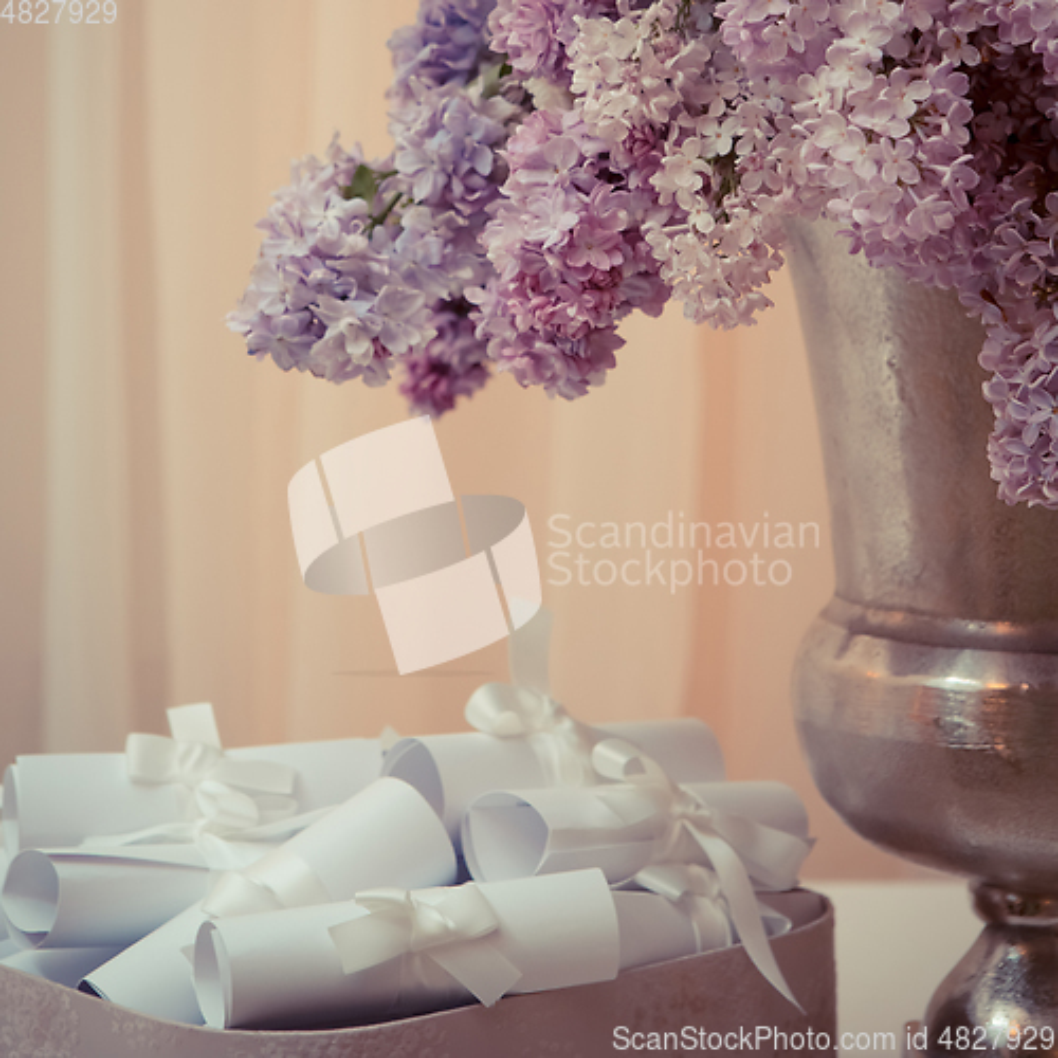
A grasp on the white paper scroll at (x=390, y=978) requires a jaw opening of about 0.055 m.
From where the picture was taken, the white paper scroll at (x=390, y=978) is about 0.818 m away.
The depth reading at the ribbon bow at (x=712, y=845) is 0.939 m.
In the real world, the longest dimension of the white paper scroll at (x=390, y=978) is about 0.196 m.
